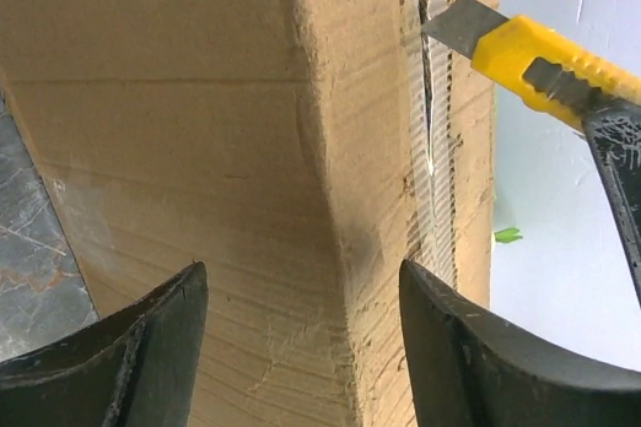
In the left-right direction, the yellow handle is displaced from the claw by 0.07 m right.
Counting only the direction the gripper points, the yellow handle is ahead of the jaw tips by 0.06 m.
